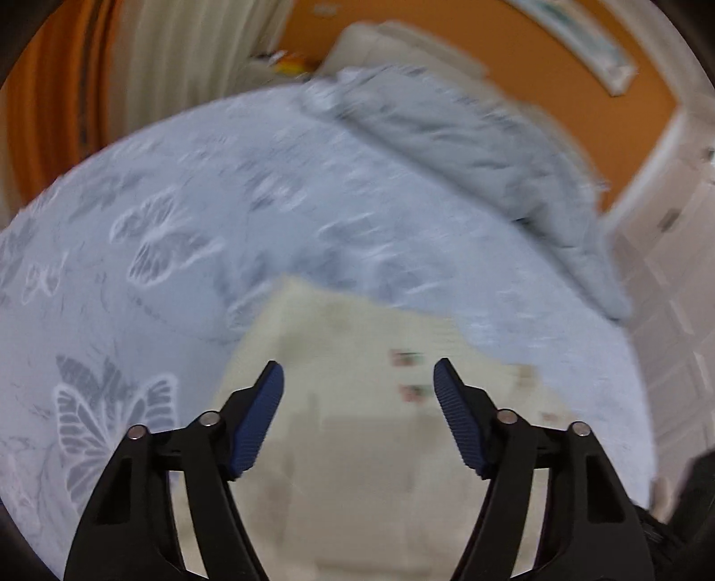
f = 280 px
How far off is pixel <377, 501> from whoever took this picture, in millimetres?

I'd estimate 164mm.

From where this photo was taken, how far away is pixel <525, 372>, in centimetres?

The camera is 32.5cm from pixel <525, 372>.

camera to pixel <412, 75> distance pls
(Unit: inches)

It's about 33.3in away.

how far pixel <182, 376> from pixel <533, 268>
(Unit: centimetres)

Just about 70.9cm.

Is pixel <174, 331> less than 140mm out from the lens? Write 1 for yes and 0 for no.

0

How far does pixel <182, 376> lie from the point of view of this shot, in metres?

Pixel <182, 376> sits about 0.165m away.

